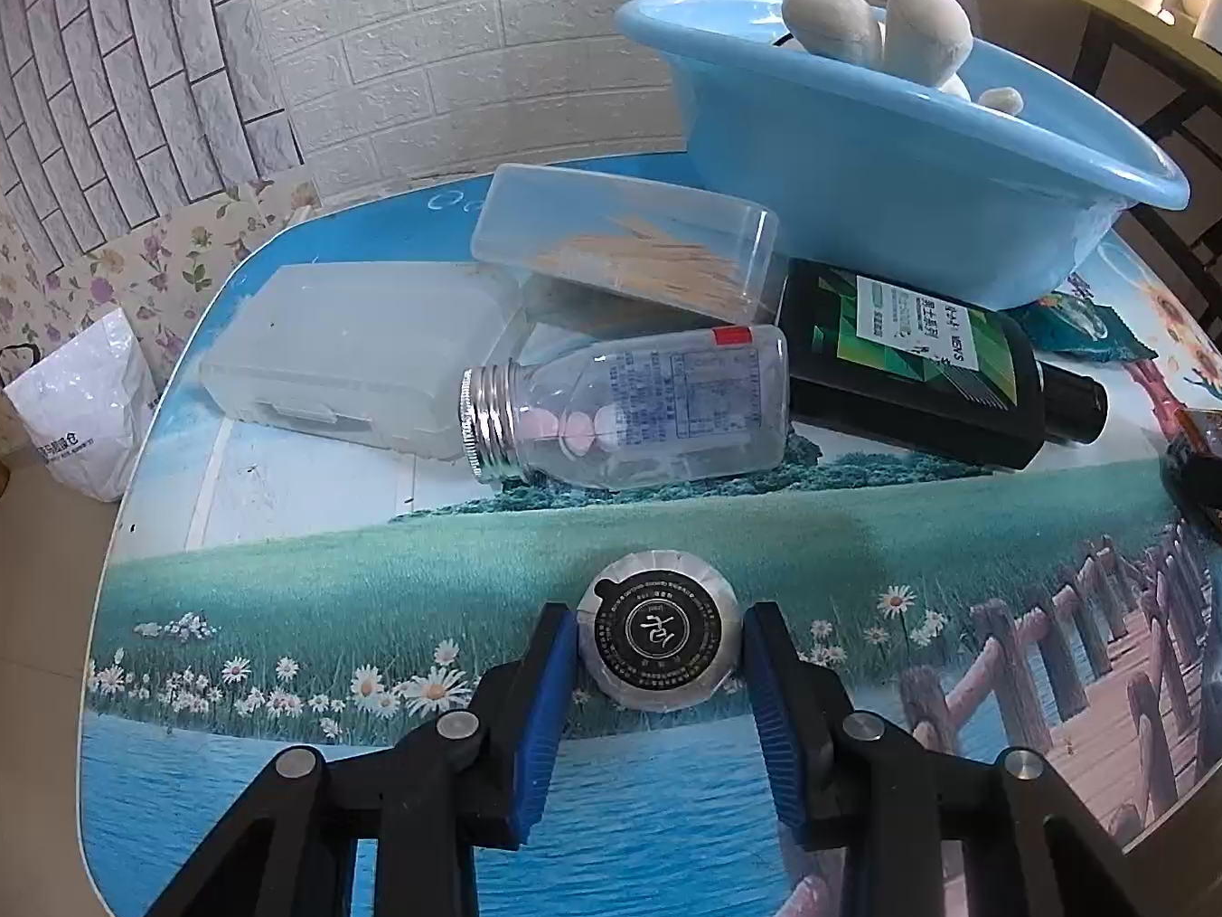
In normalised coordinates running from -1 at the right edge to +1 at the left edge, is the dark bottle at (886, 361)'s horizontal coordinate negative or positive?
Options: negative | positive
negative
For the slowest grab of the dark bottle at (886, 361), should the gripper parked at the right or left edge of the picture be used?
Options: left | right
left
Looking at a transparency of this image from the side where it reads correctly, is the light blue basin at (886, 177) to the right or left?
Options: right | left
right
